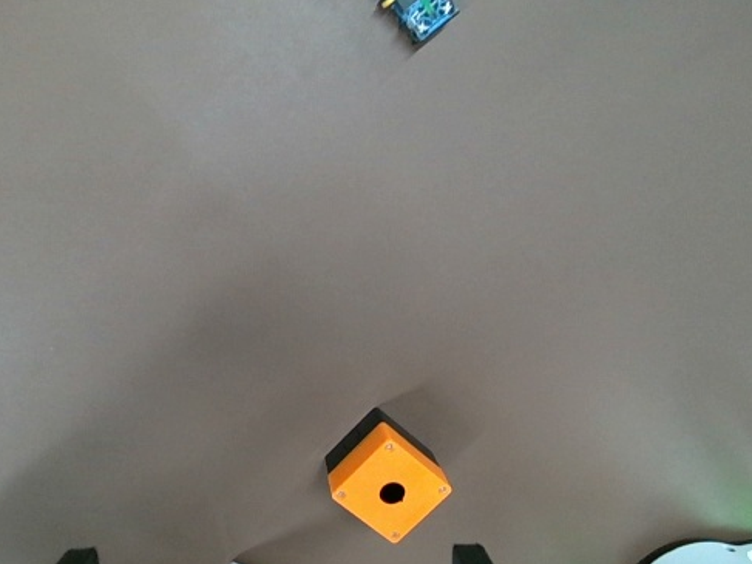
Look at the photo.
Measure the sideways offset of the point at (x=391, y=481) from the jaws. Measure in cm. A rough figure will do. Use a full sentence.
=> The lateral shift required before the jaws line up with the point at (x=391, y=481) is 8 cm right.
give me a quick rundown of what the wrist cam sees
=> A plain grey-brown surface with an orange and black box sitting near the bottom middle. A small blue item is cut off by the top edge, and part of a white rounded object with a dark rim shows in the bottom right corner. Two dark gripper tips poke in along the bottom edge.
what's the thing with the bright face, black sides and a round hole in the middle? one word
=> Box
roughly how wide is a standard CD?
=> A standard CD is 12 cm across.
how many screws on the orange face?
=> Four screws
